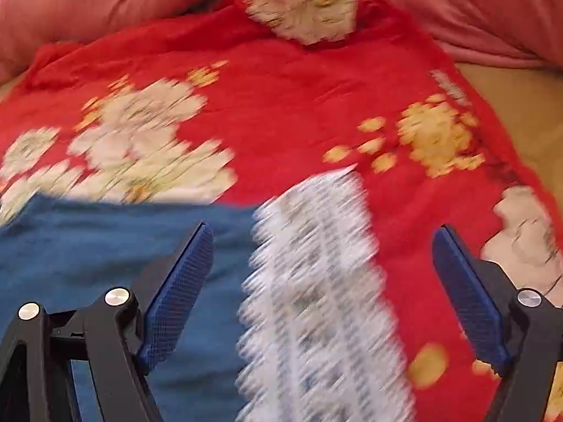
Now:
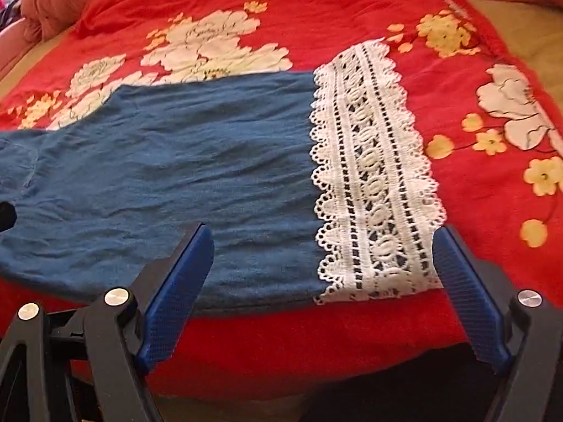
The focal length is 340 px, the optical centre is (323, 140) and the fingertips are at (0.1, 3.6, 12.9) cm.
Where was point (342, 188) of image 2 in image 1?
out of view
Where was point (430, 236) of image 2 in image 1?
out of view
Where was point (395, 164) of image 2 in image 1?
[359, 415]
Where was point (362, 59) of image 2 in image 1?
[319, 211]
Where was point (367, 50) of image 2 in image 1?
[327, 192]
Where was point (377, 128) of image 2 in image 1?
[334, 354]
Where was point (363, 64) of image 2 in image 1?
[320, 221]
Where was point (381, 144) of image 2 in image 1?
[339, 382]
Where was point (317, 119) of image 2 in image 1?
[249, 316]
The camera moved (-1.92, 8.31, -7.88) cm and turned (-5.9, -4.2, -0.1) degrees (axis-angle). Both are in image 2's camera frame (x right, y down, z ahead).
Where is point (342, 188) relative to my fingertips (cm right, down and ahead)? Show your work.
Same point in image 1: out of view, so can't triangulate
Depth by eye ≈ 18.7 cm
Right of the camera = (x - centre x) × depth / focal length = (342 - 323) × 18.7 / 340 = 1.0 cm
Down from the camera = (y - centre y) × depth / focal length = (188 - 140) × 18.7 / 340 = 2.6 cm
From the fingertips = (right, down, depth) - fingertips = (1.0, 2.6, 18.7) - (0.1, 3.6, 12.9) = (0.9, -1.0, 5.8) cm
If I closed now, would that point be between the fingertips? no
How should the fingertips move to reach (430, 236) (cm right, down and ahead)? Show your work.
Same point in image 1: out of view, so can't triangulate
Depth by eye ≈ 15.0 cm
Right of the camera ≈ 5.0 cm
Down from the camera ≈ 4.5 cm
From the fingertips = (right, down, depth) - fingertips = (5.0, 4.5, 15.0) - (0.1, 3.6, 12.9) = (4.9, 0.9, 2.1) cm
If I closed now, would that point be between the fingertips? no
